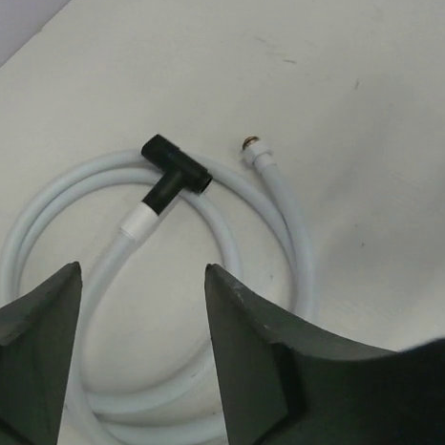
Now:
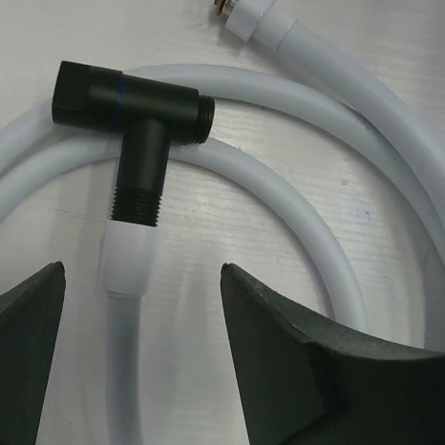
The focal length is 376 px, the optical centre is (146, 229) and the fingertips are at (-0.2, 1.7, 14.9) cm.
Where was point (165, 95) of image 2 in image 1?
[190, 163]
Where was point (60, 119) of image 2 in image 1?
[143, 154]
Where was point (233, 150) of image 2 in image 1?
[214, 207]
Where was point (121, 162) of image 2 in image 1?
[159, 183]
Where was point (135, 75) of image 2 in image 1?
[184, 152]
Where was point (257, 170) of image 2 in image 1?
[220, 221]
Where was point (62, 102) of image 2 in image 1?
[147, 146]
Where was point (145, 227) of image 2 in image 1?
[152, 212]
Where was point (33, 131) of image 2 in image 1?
[132, 157]
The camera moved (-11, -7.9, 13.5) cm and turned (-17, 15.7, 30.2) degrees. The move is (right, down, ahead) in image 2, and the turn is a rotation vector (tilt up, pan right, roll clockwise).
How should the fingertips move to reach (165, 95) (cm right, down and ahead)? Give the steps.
Match in image 1: (190, 163)
Lens distortion: small
Corrected for the turn = (190, 163) rotated by (17, -15.7, -30.2) degrees = (13, 53)
Parallax in x = 13 − 165 = -152 px
Pixels from centre = 13 − 146 = -133 px
Depth = (focal length × move right − pixels from centre × move ahead) / parallax = (376 × (-11) − (-133) × 13.5) / (-152) = (-4136 − (-1795.5)) / (-152) = -2340.5 / (-152) = 15.4 cm
Right of the camera = (x − centre x) × depth / focal length = (165 − 146) × 15.4 / 376 = 0.8 cm
Down from the camera = (y − centre y) × depth / focal length = (95 − 229) × 15.4 / 376 = -5.5 cm
Offset = (right, down, depth) − fingertips = (0.8, -5.5, 15.4) − (-0.2, 1.7, 14.9) = (1.0, -7.2, 0.5) cm
Between the fingers? no
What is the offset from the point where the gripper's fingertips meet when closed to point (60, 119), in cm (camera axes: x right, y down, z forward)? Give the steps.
Match in image 1: (143, 154)
Lens distortion: small
Corrected for the turn = (143, 154) rotated by (17, -15.7, -30.2) degrees = (-42, 67)
Parallax in x = -42 − 60 = -102 px
Pixels from centre = -42 − 146 = -188 px
Depth = (focal length × move right − pixels from centre × move ahead) / parallax = (376 × (-11) − (-188) × 13.5) / (-102) = (-4136 − (-2538)) / (-102) = -1598 / (-102) = 15.7 cm
Right of the camera = (x − centre x) × depth / focal length = (60 − 146) × 15.7 / 376 = -3.6 cm
Down from the camera = (y − centre y) × depth / focal length = (119 − 229) × 15.7 / 376 = -4.6 cm
Offset = (right, down, depth) − fingertips = (-3.6, -4.6, 15.7) − (-0.2, 1.7, 14.9) = (-3.4, -6.3, 0.8) cm
Between the fingers? no
